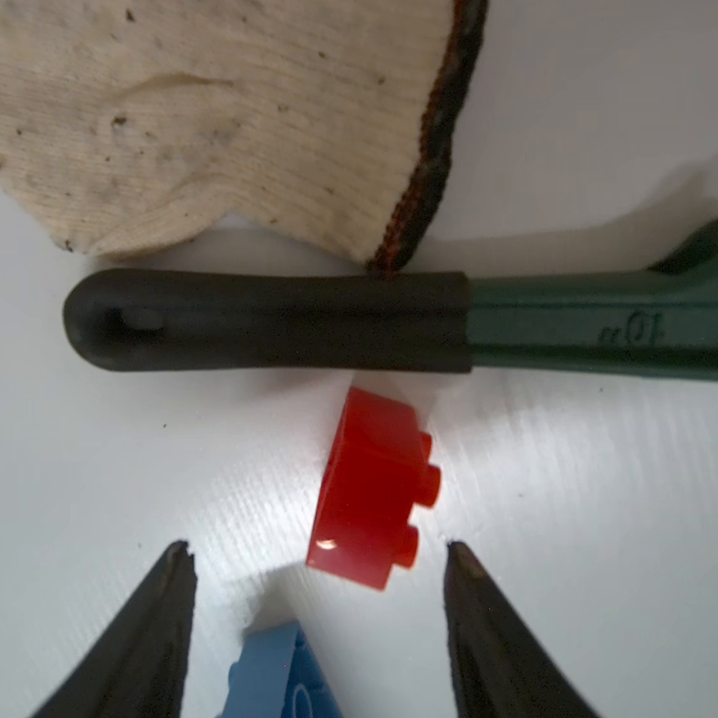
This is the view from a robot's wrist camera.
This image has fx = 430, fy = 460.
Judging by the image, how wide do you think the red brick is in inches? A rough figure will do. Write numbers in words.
One inch.
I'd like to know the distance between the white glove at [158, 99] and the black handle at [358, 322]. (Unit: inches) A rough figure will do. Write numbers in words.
Three inches.
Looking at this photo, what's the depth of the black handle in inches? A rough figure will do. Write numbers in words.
Four inches.
